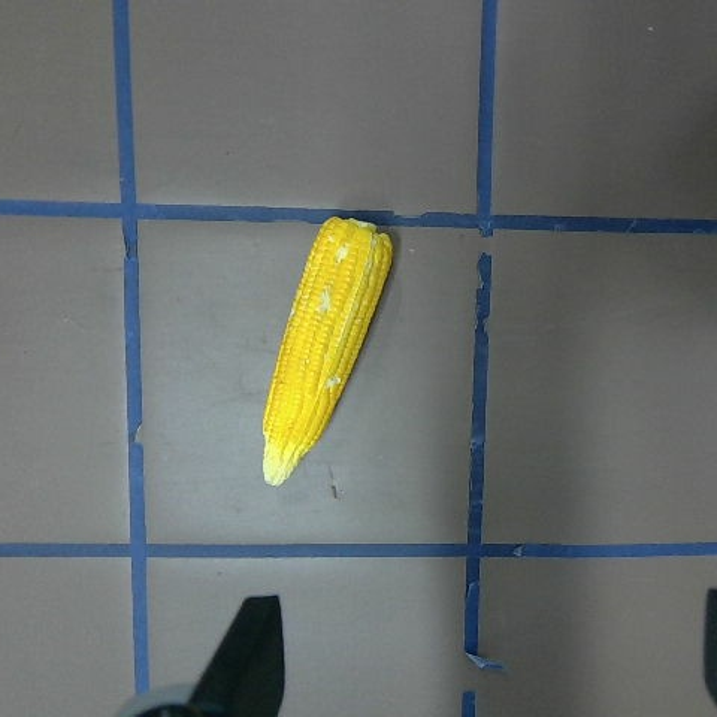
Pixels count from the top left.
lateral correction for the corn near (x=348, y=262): Left.
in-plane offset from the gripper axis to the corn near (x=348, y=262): 67 millimeters to the left; 90 millimeters up.
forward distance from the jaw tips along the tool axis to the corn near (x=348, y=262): 288 millimeters.
